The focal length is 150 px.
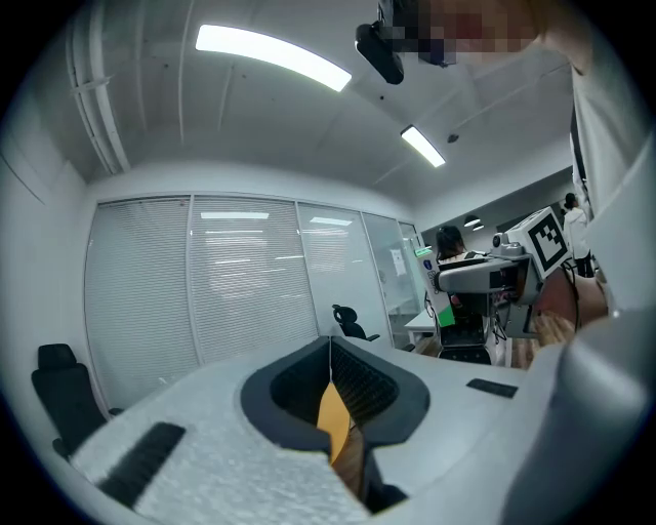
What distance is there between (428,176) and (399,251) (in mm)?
2111

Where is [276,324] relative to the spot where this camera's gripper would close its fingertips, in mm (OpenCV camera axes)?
(-465, 492, 1146)

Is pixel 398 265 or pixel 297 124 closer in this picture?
pixel 297 124

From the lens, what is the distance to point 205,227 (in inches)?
43.63

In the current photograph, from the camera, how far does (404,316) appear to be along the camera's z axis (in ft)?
7.297

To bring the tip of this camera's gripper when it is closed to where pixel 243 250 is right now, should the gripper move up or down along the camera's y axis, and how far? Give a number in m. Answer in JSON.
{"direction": "up", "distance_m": 0.152}

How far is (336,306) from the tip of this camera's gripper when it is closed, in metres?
1.314

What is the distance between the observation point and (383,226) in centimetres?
247.2

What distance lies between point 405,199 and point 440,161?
1512 mm

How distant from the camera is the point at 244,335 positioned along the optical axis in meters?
1.093

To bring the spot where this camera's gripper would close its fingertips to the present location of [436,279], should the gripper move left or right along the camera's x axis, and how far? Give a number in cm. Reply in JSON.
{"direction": "right", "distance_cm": 12.4}

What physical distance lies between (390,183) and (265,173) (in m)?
2.690

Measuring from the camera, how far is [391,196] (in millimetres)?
2924

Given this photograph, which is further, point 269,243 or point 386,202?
point 386,202

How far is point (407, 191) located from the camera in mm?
3418

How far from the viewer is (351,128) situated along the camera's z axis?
189.5cm

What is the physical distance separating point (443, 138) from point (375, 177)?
4.972 ft

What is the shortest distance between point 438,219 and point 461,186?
90.1 cm

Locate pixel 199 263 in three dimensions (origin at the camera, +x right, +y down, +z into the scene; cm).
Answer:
(-103.6, 0.8, 103.1)

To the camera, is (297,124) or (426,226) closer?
(297,124)

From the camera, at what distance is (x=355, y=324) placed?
1.138 meters

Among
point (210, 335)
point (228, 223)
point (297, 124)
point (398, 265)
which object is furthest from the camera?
point (398, 265)

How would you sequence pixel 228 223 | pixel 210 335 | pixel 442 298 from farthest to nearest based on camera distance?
pixel 228 223
pixel 210 335
pixel 442 298

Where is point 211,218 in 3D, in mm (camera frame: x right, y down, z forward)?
(-1029, -379, 1148)

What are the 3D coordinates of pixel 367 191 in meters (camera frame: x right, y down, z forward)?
(0.665, -1.219, 2.486)

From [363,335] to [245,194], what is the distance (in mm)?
1645

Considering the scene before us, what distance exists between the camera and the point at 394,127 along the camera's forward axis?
1897 mm
